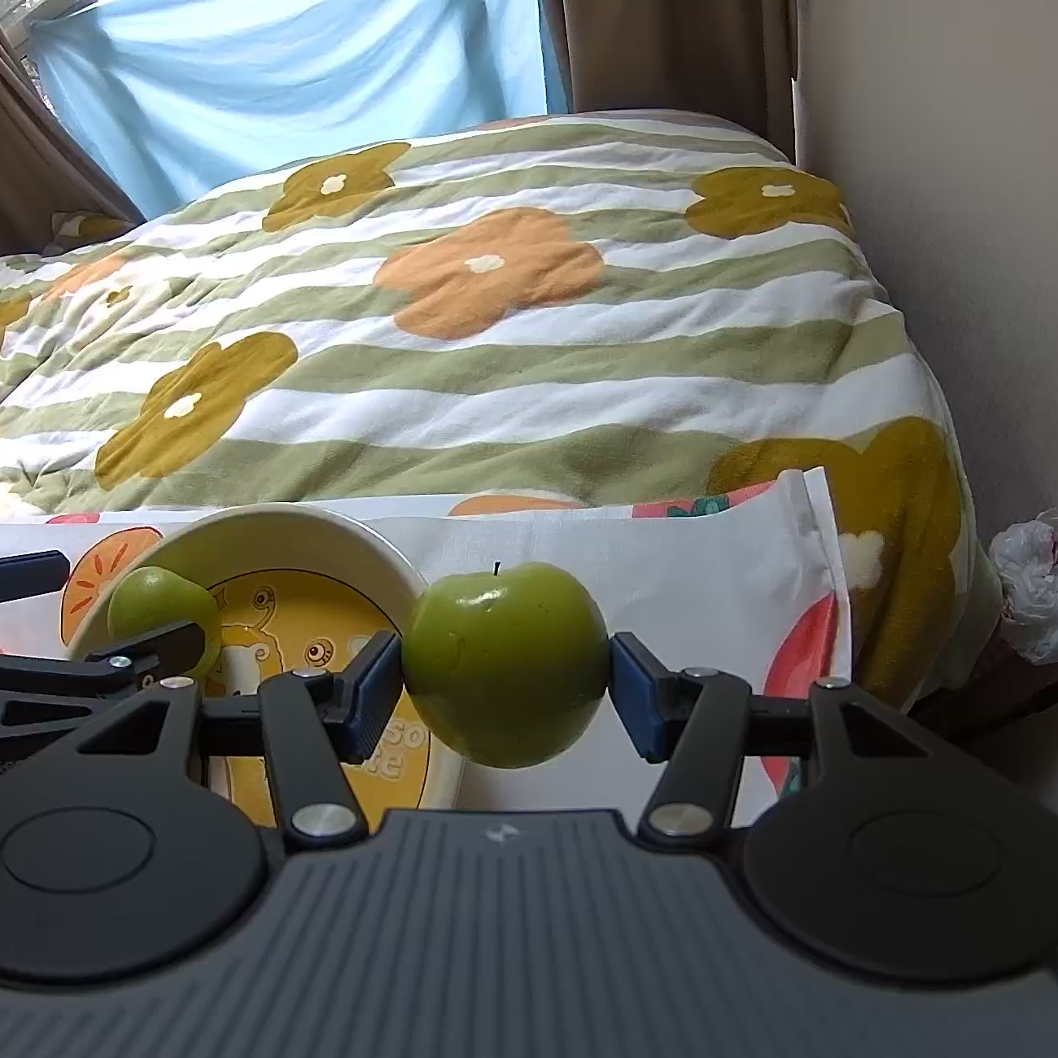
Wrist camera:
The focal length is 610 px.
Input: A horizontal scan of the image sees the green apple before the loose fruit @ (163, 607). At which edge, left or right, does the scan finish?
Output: Left.
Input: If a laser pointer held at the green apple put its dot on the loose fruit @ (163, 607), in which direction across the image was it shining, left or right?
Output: Left.
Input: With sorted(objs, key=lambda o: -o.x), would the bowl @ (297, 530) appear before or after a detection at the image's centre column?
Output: After.
